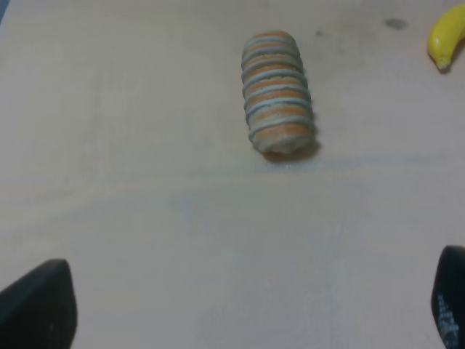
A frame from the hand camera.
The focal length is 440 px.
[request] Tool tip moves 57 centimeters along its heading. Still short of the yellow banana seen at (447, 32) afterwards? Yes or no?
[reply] no
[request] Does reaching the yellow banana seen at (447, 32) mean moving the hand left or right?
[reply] right
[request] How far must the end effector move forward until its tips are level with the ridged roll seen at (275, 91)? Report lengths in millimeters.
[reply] 287 millimeters
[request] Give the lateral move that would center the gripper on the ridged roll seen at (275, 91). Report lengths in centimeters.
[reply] 3.2 centimeters right
